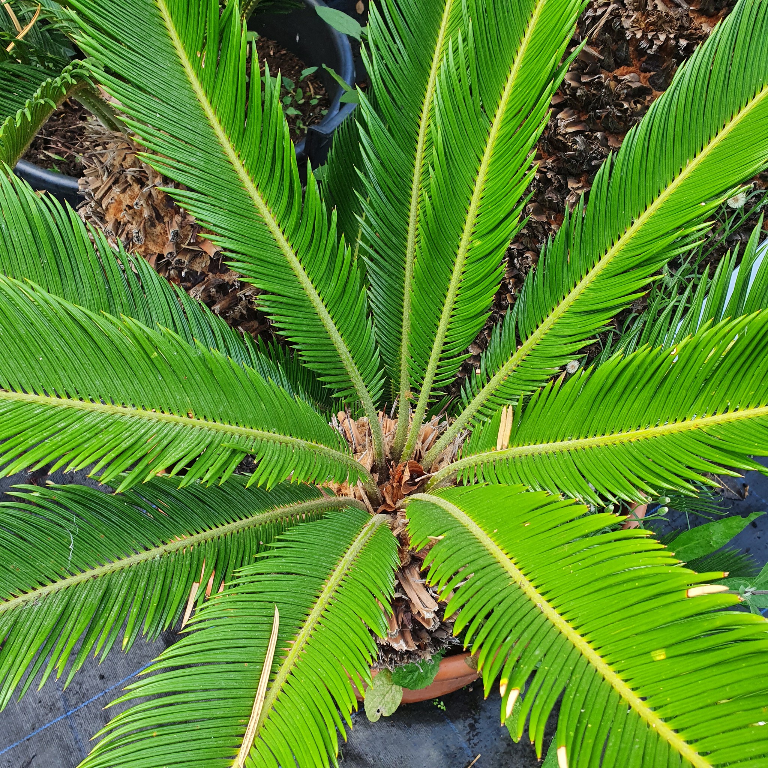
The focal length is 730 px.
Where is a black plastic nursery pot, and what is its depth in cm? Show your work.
Pixel: (50, 182)
Edges: (16, 166), (82, 198)
Apparent size = √((82 - 16)² + (198 - 166)²) = 73 px
True size ≈ 13.1 cm
Distance = focal length × true size / apparent size = 730 × 13.1 / 73 = 131.0 cm
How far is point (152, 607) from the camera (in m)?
0.785
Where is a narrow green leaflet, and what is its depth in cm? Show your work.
Pixel: (709, 537)
Edges: (674, 552), (764, 512)
Apparent size = √((764 - 674)² + (552 - 512)²) = 98 px
True size ≈ 13.0 cm
Distance = focal length × true size / apparent size = 730 × 13.0 / 98 = 96.8 cm
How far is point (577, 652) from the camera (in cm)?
65.4
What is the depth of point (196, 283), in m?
1.145
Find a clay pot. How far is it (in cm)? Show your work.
Pixel: (442, 680)
Edges: (359, 699), (474, 666)
Apparent size = √((474 - 359)² + (699 - 666)²) = 120 px
True size ≈ 17.8 cm
Distance = focal length × true size / apparent size = 730 × 17.8 / 120 = 108.3 cm
